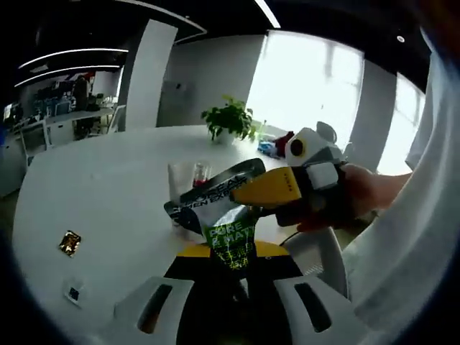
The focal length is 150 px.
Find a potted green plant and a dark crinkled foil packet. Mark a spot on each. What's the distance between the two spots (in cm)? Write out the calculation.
Potted green plant: pixel (228, 122), depth ~ 100.3 cm
Dark crinkled foil packet: pixel (205, 210), depth ~ 9.8 cm
Gap across the image ~ 36.3 cm
Depth gap = 100.3 - 9.8 = 90.5 cm
Total distance = sqrt(gap across the image**2 + depth gap**2) = sqrt(36.3**2 + 90.5**2) = 97.5 cm
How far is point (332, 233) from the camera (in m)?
0.21
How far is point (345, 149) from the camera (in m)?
1.79
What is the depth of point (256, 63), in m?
2.15
